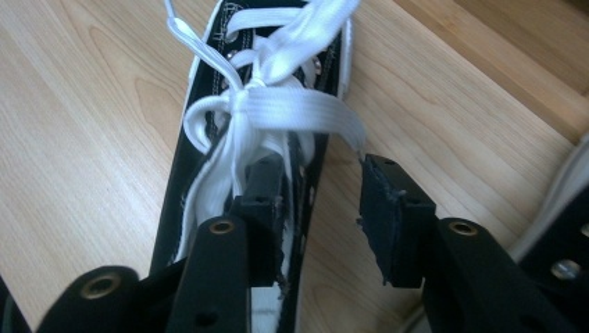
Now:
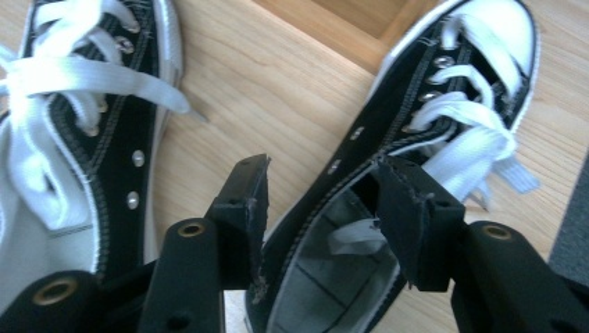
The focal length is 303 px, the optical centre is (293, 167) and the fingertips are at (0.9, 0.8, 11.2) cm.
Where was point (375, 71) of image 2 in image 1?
[576, 140]
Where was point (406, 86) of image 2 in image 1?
out of view
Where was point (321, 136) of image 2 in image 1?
[492, 201]
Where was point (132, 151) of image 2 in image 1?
[309, 188]
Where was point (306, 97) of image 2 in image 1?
[478, 150]
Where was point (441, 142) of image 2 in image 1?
out of view
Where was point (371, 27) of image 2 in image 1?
[574, 79]
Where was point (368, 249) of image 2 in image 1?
out of view
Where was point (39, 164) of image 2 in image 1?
[228, 190]
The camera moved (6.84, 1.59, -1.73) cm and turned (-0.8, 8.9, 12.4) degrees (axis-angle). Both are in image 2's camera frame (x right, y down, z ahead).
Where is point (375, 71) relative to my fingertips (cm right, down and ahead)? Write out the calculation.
Same point in image 1: (576, 140)
Lens distortion: small
Corrected for the turn = (576, 140) rotated by (0.8, -8.9, -12.4) degrees = (488, 90)
Shift in x = 488 - 375 = 113 px
Pixels from centre = 488 - 293 = 195 px
Depth = (focal length · move right - pixels from centre · move ahead) / shift = (303 · 6.84 - 195 · (-1.73)) / 113 = (2072.52 - (-337.35)) / 113 = 2409.87 / 113 = 21.3 cm
Right of the camera = (x - centre x) · depth / focal length = (375 - 293) · 21.3 / 303 = 5.8 cm
Down from the camera = (y - centre y) · depth / focal length = (71 - 167) · 21.3 / 303 = -6.7 cm
From the fingertips = (right, down, depth) - fingertips = (5.8, -6.7, 21.3) - (0.9, 0.8, 11.2) = (4.9, -7.5, 10.1) cm
Would closing now pinch that exact spot? no
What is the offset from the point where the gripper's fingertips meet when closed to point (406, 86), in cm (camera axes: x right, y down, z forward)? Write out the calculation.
Same point in image 1: out of view, so can't triangulate
Estimated depth ≈ 15.3 cm
Right of the camera = (x - centre x) · depth / focal length = (406 - 293) · 15.3 / 303 = 5.7 cm
Down from the camera = (y - centre y) · depth / focal length = (86 - 167) · 15.3 / 303 = -4.1 cm
From the fingertips = (right, down, depth) - fingertips = (5.7, -4.1, 15.3) - (0.9, 0.8, 11.2) = (4.8, -4.9, 4.1) cm
Would closing now pinch that exact spot? no
